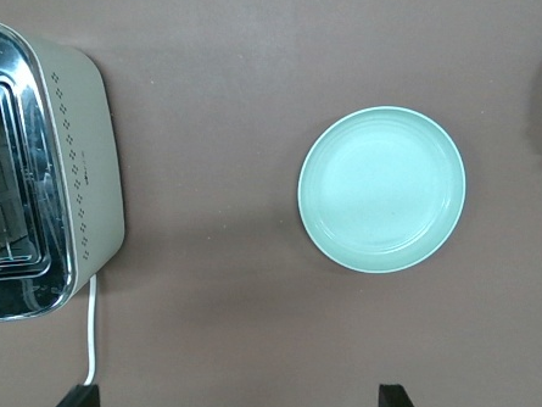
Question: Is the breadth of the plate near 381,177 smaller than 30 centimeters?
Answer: yes

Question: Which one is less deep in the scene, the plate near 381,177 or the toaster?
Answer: the toaster

